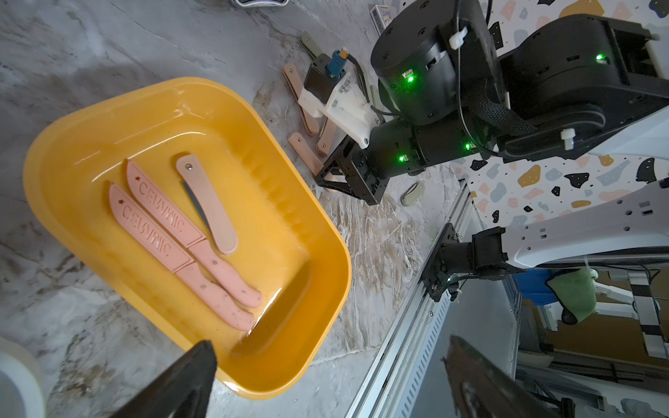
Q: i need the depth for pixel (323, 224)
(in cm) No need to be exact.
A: It's about 27 cm away.
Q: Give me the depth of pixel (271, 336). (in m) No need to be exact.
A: Maybe 0.25 m.
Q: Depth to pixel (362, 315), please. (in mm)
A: 360 mm or so.
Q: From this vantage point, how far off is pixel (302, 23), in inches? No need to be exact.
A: Looks like 15 in.
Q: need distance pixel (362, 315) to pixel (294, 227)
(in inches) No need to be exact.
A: My estimate is 7 in.
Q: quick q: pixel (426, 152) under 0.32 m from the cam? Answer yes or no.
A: Yes
